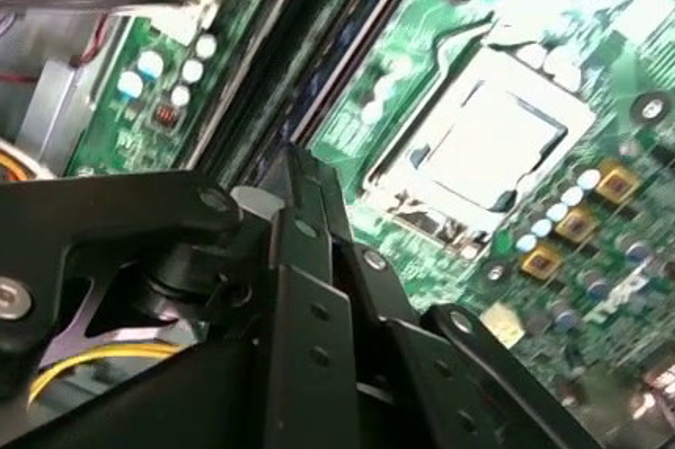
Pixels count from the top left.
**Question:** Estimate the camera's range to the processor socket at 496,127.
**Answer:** 19.8 centimeters

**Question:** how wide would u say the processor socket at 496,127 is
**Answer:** 6.5 centimeters

